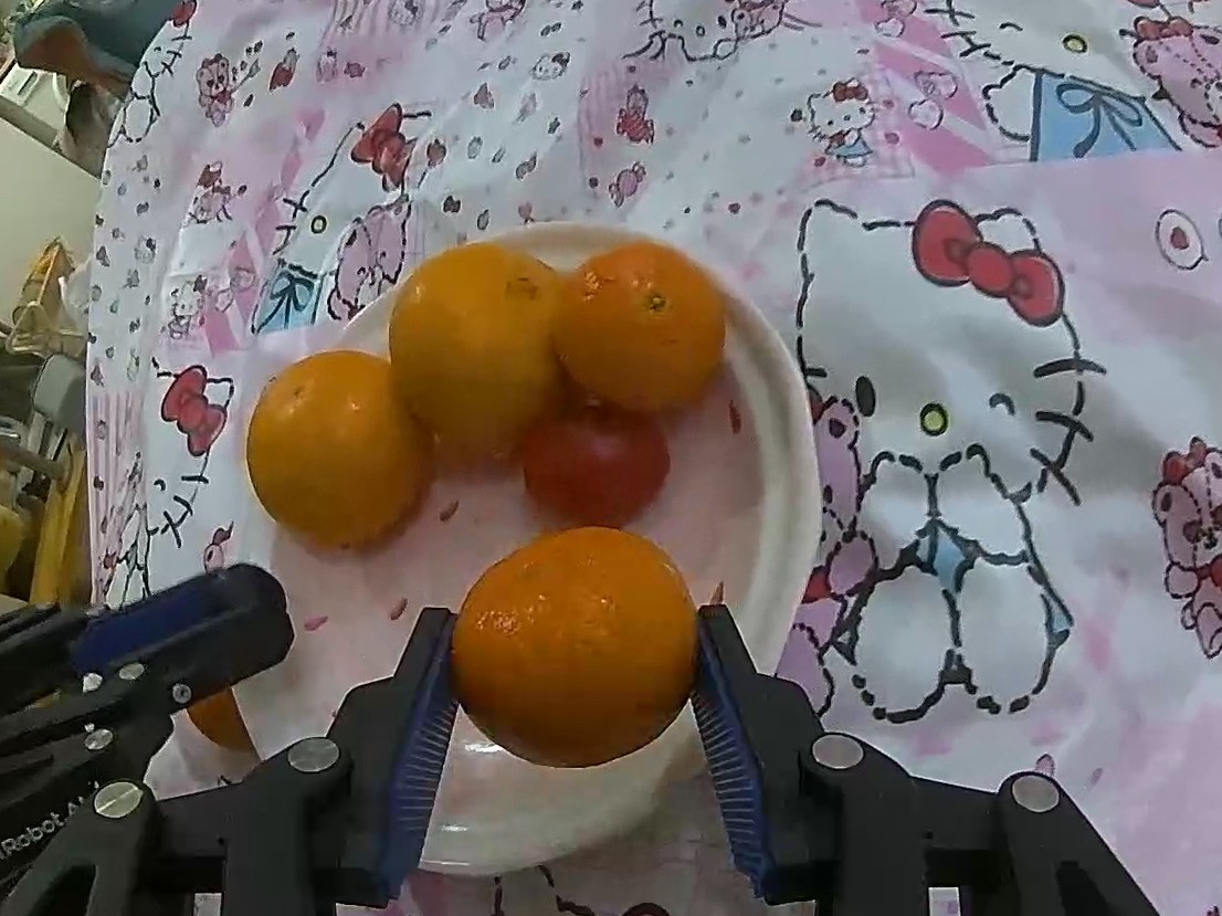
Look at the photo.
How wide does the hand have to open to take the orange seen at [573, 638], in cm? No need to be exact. From the image, the width of the orange seen at [573, 638] is estimated at 4 centimeters.
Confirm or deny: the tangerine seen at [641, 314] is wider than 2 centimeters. yes
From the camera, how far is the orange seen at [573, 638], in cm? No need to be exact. The depth of the orange seen at [573, 638] is 10 centimeters.
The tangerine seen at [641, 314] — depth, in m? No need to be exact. The distance from the camera to the tangerine seen at [641, 314] is 0.16 meters.
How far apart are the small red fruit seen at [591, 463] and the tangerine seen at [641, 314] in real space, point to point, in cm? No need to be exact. A string stretched from the small red fruit seen at [591, 463] to the tangerine seen at [641, 314] would measure 4 centimeters.
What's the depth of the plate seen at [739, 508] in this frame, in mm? Looking through the camera, the plate seen at [739, 508] is about 166 millimeters away.
